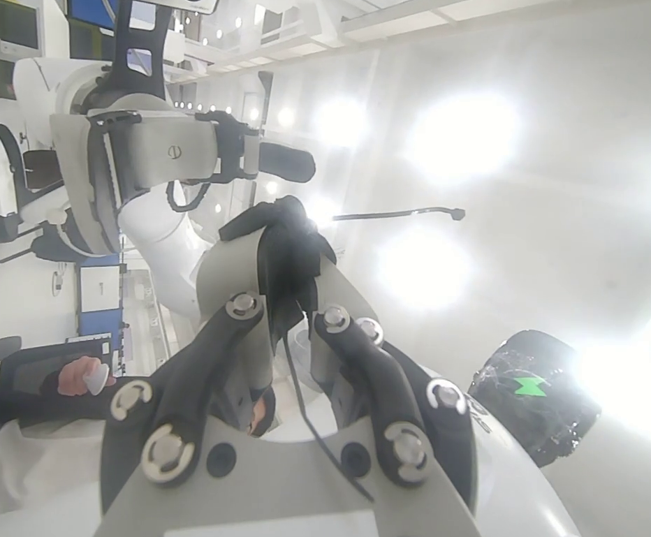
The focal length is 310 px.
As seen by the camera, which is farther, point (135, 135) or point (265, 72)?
point (265, 72)

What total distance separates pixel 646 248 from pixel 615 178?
77.7 cm

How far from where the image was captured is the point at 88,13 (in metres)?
3.91

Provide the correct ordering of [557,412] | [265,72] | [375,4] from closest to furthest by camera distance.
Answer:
[557,412] → [375,4] → [265,72]

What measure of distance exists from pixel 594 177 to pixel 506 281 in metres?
1.48

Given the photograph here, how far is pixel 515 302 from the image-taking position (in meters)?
4.33

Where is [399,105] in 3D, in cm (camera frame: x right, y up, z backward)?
(113.7, 260.3, -482.8)

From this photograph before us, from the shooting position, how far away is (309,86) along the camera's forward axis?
229.13 inches

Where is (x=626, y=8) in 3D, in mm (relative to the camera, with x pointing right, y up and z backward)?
(3067, 2694, -3262)

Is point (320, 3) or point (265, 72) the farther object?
point (265, 72)

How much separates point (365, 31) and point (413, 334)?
16.437 feet

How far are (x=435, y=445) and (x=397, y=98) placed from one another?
18.459ft

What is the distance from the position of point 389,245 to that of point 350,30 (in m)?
3.71

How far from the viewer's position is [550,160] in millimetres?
3843

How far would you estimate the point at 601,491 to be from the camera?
419.9 centimetres

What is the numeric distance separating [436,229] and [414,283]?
2.932 feet

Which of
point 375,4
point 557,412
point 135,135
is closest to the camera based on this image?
point 135,135

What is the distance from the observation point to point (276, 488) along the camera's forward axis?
6.0 centimetres

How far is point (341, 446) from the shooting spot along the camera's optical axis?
6.8 cm

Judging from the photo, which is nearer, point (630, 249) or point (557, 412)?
point (557, 412)

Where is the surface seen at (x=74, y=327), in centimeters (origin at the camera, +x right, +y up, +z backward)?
(-430.6, -98.2, -503.6)

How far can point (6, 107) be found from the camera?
7.342 feet

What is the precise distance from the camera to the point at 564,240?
3911 mm
